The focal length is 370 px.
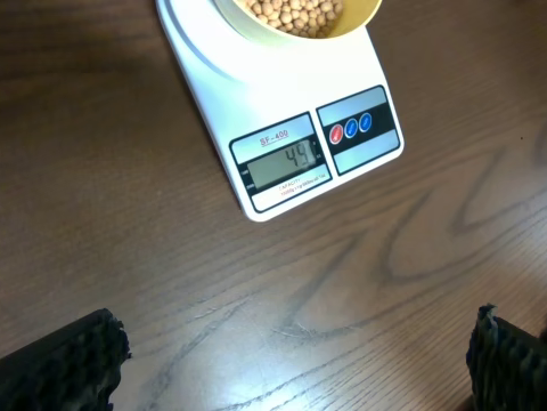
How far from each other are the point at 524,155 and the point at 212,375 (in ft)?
1.24

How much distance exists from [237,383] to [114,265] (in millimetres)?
122

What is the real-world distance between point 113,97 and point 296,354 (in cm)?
22.9

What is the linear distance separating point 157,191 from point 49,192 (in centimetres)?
6.4

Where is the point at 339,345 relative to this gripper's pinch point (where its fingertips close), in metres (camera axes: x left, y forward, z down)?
(-0.048, 0.205, 0.081)

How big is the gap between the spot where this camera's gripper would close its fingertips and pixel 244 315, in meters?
0.19

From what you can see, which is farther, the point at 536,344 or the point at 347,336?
the point at 347,336

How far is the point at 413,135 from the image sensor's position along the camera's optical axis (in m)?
0.33

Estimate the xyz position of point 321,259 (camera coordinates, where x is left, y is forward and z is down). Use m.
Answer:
(-0.040, 0.299, 0.044)

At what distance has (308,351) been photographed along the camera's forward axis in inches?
11.48

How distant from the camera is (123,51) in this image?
10.28 inches

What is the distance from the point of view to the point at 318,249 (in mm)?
299

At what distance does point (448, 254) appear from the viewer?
34.0 cm

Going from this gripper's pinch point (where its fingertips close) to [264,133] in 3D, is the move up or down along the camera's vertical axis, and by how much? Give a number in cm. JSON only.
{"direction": "up", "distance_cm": 8.5}

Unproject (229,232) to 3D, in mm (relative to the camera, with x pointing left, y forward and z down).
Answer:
(32, 277, 20)

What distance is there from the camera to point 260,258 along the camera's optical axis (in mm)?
284

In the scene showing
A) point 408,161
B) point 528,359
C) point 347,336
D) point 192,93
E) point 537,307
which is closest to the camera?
point 528,359

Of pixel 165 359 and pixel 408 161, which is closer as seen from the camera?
pixel 165 359

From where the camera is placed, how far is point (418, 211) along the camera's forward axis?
0.33 metres

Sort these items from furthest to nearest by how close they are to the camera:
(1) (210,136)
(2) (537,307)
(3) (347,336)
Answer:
(2) (537,307)
(3) (347,336)
(1) (210,136)

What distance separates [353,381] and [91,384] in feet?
0.86

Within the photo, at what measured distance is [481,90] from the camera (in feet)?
1.20

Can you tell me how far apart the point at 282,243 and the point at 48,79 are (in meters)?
0.19

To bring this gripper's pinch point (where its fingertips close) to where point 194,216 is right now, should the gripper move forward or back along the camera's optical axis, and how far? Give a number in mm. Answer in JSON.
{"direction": "forward", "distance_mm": 175}

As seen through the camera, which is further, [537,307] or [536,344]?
[537,307]

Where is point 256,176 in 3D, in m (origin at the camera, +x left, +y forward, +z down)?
(0.011, 0.266, -0.021)

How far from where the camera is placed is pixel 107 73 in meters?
0.26
